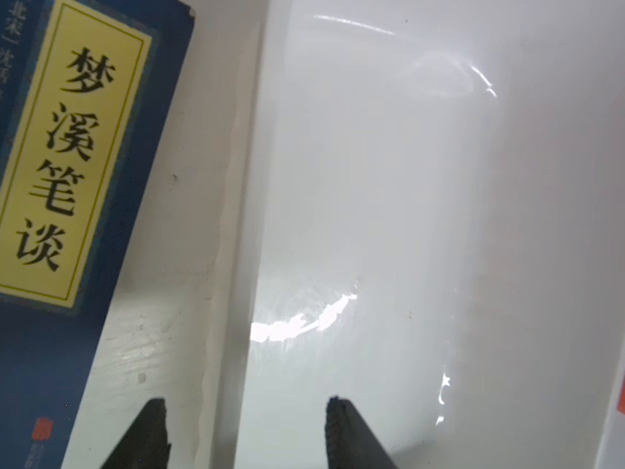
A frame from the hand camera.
Prompt: what depth is the point at 611,451 at
Response: 12.5 in

Prompt: dist the point at 611,451 to the point at 191,381?
Response: 13.0 in

Prompt: Guess how far the point at 191,381 is from the lens.
Response: 6.0 in

Prompt: is the point at 173,334 nearer to camera compared to the point at 107,162
True or false?
Response: false

Prompt: Distance from camera to the point at 294,348 minus distance to the point at 42,239: what is it?
Response: 2.4 in

